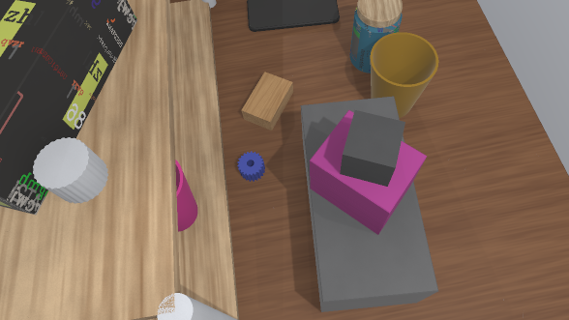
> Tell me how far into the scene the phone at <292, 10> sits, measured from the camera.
Roughly 0.666 m.
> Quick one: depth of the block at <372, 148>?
About 0.339 m from the camera.
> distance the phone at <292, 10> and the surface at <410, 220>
That's roughly 0.391 m.
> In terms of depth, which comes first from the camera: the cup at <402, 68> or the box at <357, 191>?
The box is closest.
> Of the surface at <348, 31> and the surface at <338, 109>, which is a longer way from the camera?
The surface at <348, 31> is deeper.
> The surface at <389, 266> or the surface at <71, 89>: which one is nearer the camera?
Looks like the surface at <71, 89>.
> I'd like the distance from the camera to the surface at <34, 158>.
It's about 0.279 m away.
